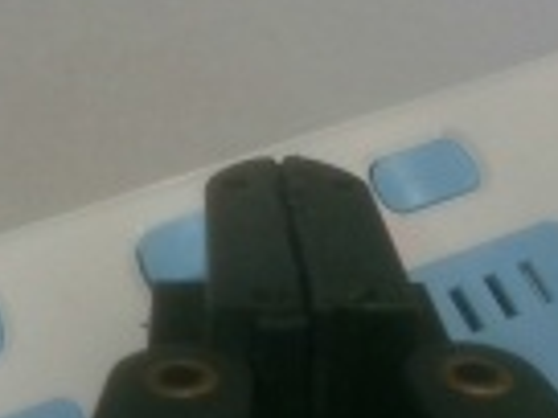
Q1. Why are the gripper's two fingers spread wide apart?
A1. They aren't spread apart; the two fingers are closed together with only a thin gap between them.

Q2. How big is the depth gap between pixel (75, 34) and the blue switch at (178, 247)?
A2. about 6.1 centimeters

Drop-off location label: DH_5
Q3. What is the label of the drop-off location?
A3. The drop-off location is labelled DH_5.

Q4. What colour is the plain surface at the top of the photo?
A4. Grey.

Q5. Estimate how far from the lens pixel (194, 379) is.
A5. about 7.2 centimeters

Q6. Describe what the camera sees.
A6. A dark two-fingered gripper is closed in the lower middle of the view, in front of a white object with light blue parts. The blue parts include rounded pieces along its edge and a panel with dark slots on the right. Behind it is a plain grey surface, and the picture is rather blurry.

